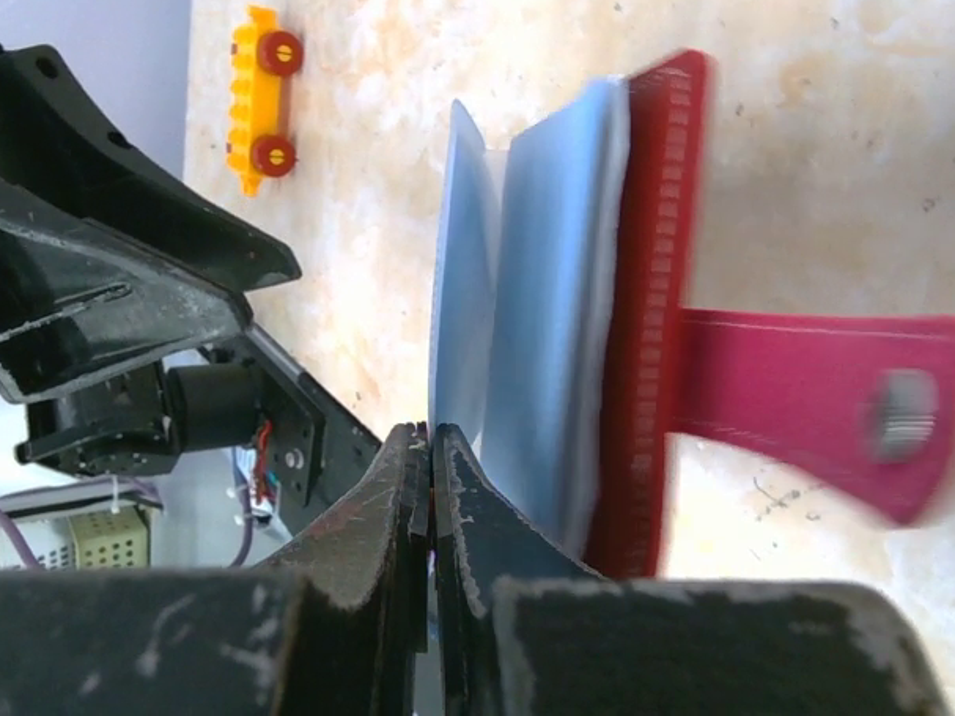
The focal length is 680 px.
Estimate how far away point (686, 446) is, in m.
0.226
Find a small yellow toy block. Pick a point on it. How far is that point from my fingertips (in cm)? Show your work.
Where the fingertips would meet: pixel (430, 437), depth ≈ 14.9 cm
Small yellow toy block: pixel (268, 93), depth ≈ 44.2 cm
Ahead = object depth - fingertip depth = 44.2 - 14.9 = 29.3 cm
Right of the fingertips ≈ -11.4 cm
Down from the fingertips ≈ -18.3 cm
Total distance = √(ahead² + right² + down²) = √(29.3² + (-11.4)² + (-18.3)²) = 36.4 cm
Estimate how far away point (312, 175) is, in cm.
43.4
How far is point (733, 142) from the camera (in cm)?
20.5
